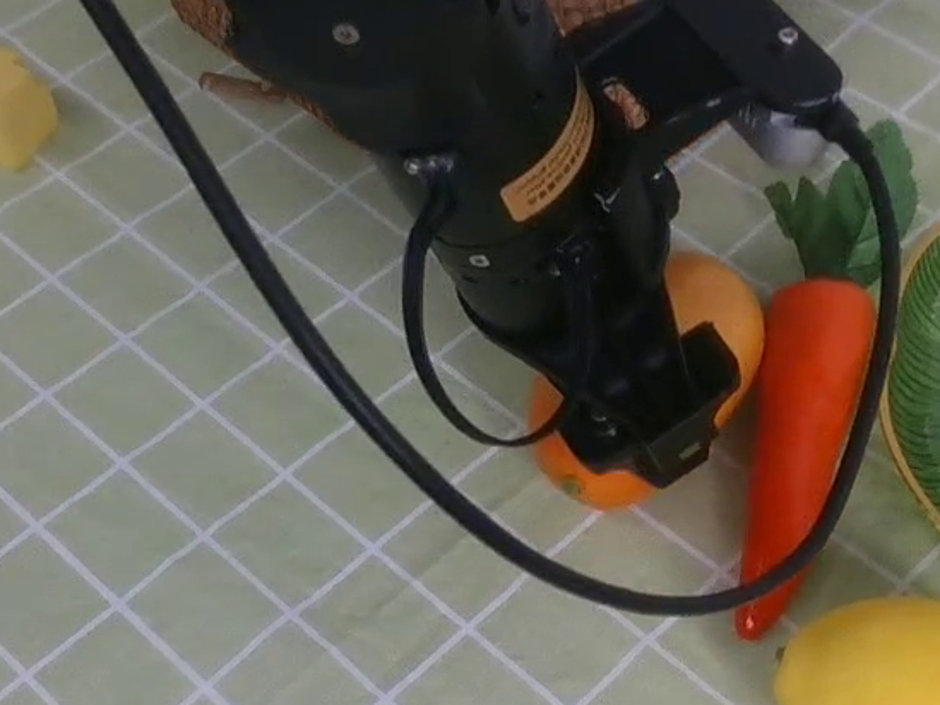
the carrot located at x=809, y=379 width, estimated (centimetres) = 3.1
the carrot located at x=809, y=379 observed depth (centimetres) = 55.0
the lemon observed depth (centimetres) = 45.1
